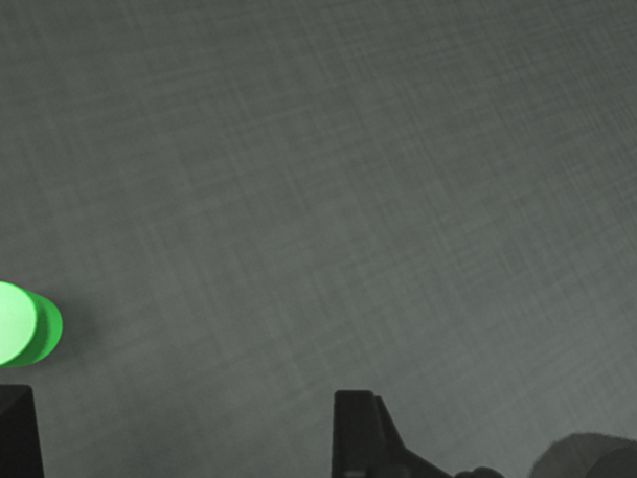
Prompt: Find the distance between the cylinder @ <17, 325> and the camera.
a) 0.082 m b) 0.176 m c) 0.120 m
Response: c

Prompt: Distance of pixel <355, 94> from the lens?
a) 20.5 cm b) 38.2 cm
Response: a

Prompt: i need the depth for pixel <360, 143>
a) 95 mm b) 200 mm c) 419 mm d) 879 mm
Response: b

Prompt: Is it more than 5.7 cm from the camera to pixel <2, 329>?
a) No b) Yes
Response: b

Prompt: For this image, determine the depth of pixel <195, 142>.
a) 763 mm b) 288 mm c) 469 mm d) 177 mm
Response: d

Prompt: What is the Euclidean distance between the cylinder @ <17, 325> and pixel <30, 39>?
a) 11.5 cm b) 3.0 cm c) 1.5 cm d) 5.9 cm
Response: a

